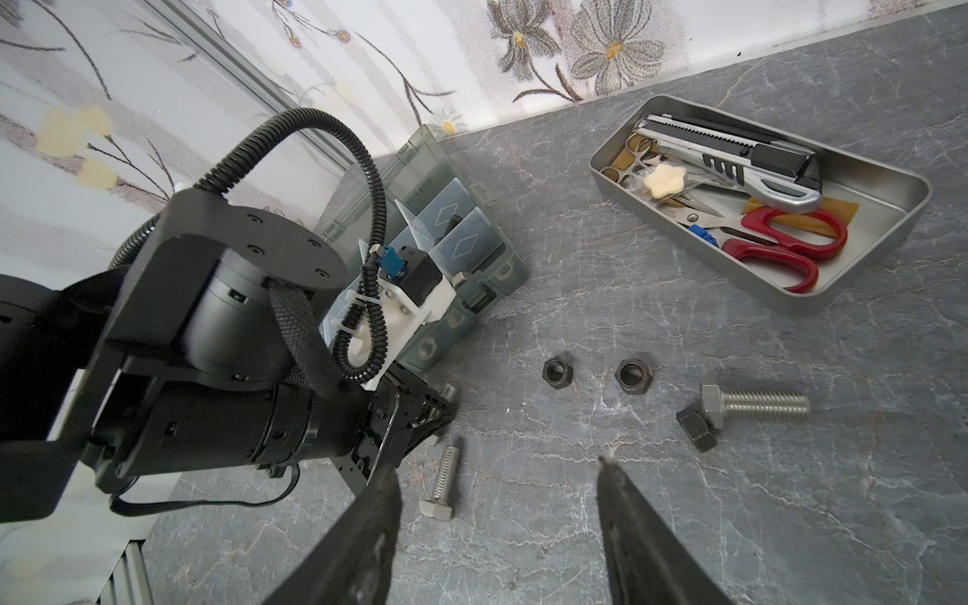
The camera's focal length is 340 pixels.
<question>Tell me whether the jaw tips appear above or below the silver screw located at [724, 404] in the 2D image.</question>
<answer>Below</answer>
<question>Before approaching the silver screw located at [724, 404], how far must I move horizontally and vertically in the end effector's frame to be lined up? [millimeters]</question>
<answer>131 mm right / 54 mm down</answer>
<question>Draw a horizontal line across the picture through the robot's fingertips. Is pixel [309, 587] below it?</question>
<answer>Yes</answer>
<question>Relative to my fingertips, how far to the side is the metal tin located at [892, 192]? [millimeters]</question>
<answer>230 mm right</answer>
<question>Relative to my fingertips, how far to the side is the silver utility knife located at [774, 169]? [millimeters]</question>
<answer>189 mm right</answer>
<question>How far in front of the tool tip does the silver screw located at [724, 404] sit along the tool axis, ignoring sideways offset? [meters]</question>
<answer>About 0.083 m</answer>
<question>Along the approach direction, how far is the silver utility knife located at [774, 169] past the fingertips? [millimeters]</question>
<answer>About 175 mm</answer>
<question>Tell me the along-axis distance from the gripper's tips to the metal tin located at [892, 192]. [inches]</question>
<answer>About 5.3 in</answer>
